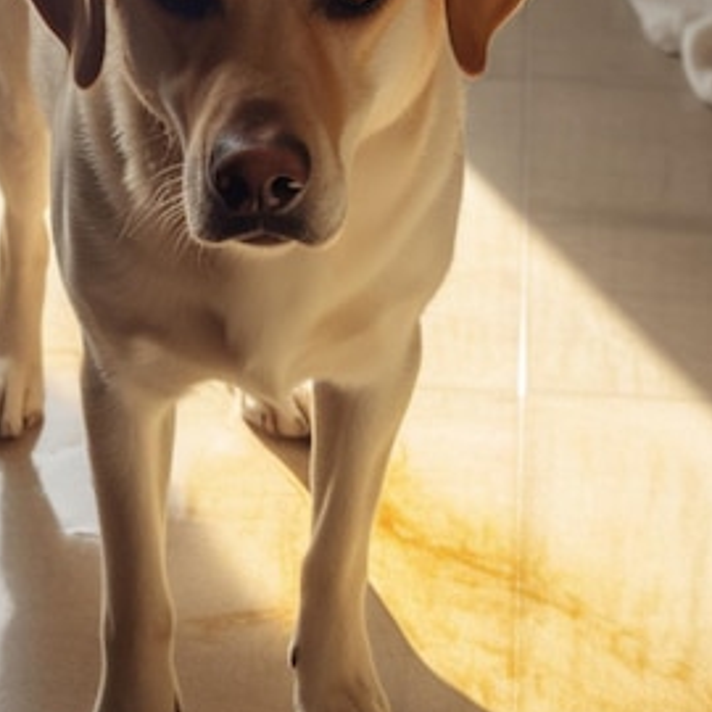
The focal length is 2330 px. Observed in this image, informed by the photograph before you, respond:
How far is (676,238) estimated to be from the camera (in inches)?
104

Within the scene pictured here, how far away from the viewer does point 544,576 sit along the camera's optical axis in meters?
2.15

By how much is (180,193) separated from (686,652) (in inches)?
28.1

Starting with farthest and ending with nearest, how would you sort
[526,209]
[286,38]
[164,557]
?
[526,209], [164,557], [286,38]

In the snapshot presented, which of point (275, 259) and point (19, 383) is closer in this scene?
point (275, 259)

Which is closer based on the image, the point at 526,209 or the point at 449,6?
the point at 449,6

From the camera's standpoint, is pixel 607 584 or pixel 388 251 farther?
pixel 607 584

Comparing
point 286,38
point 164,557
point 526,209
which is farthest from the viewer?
point 526,209

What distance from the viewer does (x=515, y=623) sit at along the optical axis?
209 centimetres

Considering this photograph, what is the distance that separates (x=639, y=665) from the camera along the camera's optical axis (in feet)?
6.74

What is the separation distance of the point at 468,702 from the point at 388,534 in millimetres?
235

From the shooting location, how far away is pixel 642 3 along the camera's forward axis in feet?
9.96

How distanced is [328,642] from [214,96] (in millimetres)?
583

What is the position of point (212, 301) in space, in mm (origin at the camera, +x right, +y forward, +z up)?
(-104, 1678, 39)

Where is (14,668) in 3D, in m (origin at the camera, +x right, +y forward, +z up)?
(-0.30, 2.01, -0.27)

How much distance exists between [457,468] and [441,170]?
61cm

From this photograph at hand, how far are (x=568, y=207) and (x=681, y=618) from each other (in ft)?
2.31

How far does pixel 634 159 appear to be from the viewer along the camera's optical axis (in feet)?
9.09

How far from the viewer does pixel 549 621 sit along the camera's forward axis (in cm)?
210

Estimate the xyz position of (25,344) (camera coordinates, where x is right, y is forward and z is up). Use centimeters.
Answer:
(-33, 229, 1)

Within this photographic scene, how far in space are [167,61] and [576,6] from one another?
5.22 ft

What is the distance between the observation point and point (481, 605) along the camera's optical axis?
2.11m

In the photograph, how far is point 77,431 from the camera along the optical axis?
90.6 inches
